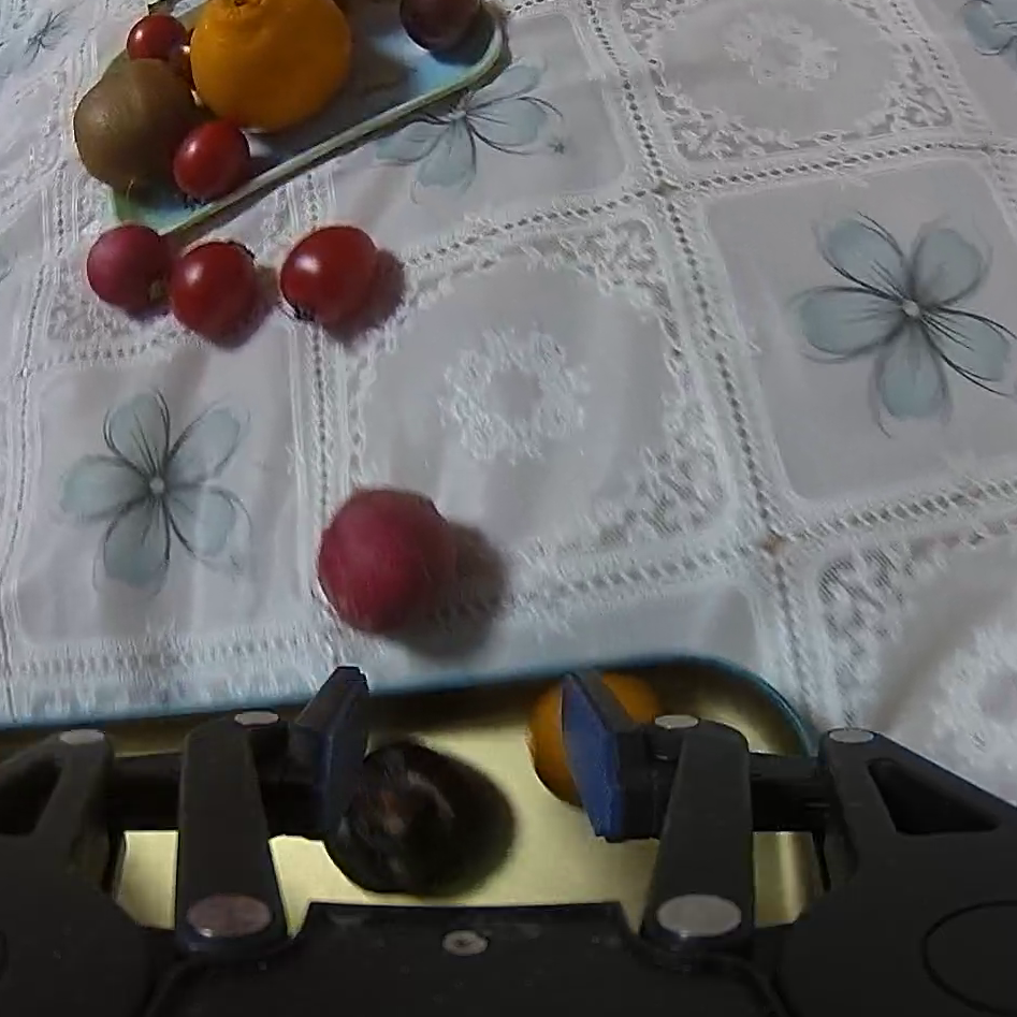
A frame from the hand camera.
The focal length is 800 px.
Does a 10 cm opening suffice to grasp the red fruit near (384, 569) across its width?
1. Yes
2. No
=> 1
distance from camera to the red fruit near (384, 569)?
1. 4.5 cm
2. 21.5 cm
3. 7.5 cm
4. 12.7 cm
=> 2
